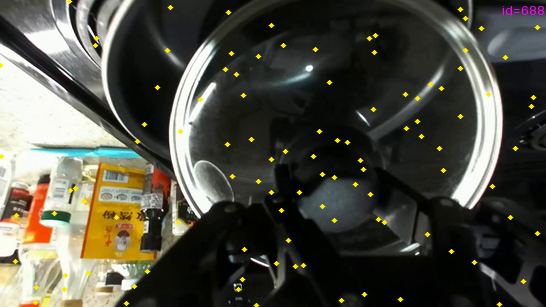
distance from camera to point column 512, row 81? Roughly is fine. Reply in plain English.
Roughly 343 millimeters.
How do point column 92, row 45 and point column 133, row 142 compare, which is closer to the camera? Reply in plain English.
Point column 92, row 45 sits closer.
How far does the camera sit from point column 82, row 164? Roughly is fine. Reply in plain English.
565 millimeters from the camera.
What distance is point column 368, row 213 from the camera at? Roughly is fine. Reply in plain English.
About 152 millimeters from the camera.
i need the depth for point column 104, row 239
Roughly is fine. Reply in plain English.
Point column 104, row 239 sits about 541 millimeters away.
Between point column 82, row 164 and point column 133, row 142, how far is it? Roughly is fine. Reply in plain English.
~240 millimeters
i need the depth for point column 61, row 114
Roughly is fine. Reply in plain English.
Its depth is about 430 millimeters.
